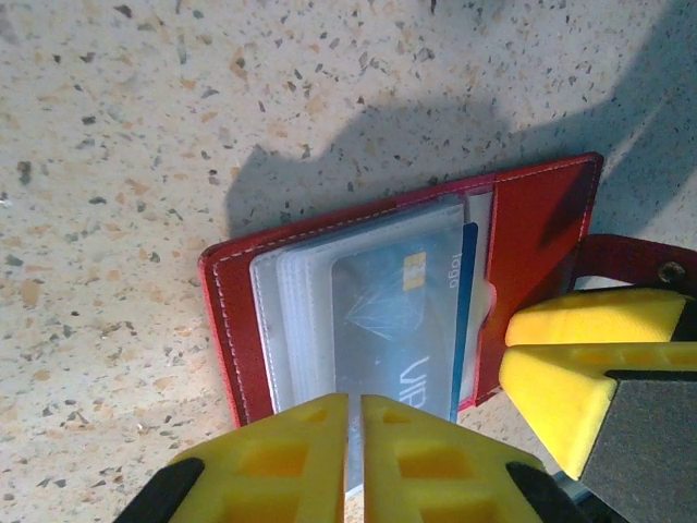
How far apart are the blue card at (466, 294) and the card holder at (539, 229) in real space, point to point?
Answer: Approximately 42 millimeters.
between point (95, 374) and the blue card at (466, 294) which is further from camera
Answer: The blue card at (466, 294).
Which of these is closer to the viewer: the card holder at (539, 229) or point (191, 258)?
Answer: Point (191, 258).
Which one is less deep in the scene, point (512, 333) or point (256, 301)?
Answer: Point (256, 301).
